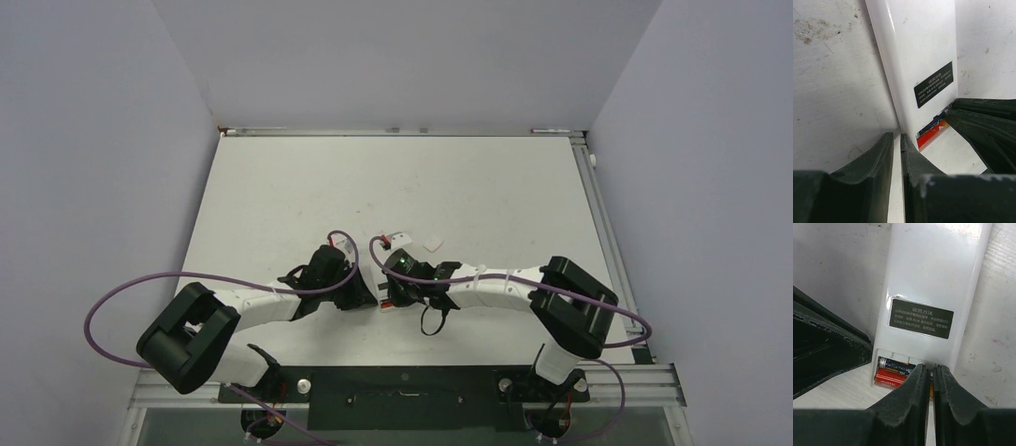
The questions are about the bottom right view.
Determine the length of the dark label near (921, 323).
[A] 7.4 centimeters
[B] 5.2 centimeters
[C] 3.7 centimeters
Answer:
C
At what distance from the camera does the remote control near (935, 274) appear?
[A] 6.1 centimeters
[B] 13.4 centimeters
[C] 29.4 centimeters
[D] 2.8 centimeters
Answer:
B
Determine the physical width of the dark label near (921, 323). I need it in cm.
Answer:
1.7 centimeters
